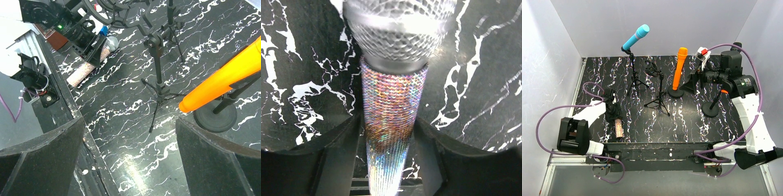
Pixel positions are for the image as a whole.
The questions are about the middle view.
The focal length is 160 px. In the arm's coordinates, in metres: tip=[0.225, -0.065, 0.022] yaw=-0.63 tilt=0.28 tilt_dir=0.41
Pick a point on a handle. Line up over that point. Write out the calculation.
Handle: at (390, 122)
Going straight down, the gripper lands at: (386, 118)
Gap right in the image ≈ -0.001 m
Gap up in the image ≈ 0.025 m (measured parallel to the ground, though from here the point appears below the landing spot)
Image right, in the arm's axes = (cos(yaw), sin(yaw)) = (cos(-0.63), sin(-0.63)) = (0.808, -0.589)
Image up, in the arm's axes = (-sin(yaw), cos(yaw)) = (0.589, 0.808)
Move = gap right × image right + gap up × image up = -0.001 × (0.808, -0.589) + 0.025 × (0.589, 0.808) = (0.014, 0.021) m
Goal = tip + move = (0.225, -0.065) + (0.014, 0.021) = (0.239, -0.044) m
Length of the move = √(0.014² + 0.021²) = 0.025 m
Lined up already (within 0.02 m)? 0.025 ≥ 0.02, so no
